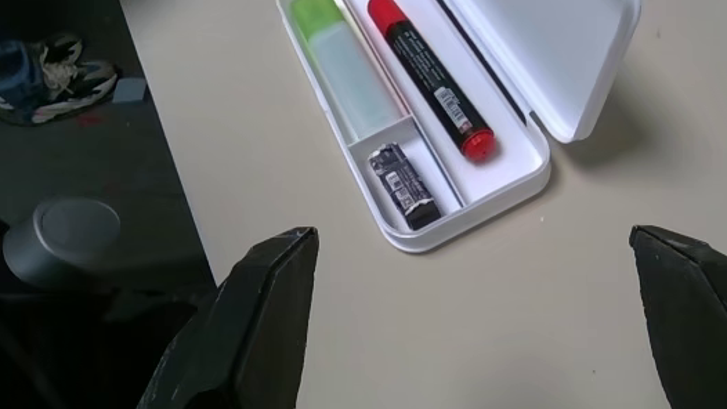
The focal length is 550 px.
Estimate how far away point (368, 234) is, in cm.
26.2
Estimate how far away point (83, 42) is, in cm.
147.1
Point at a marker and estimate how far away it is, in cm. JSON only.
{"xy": [466, 129], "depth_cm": 26.0}
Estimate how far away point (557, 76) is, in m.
0.241
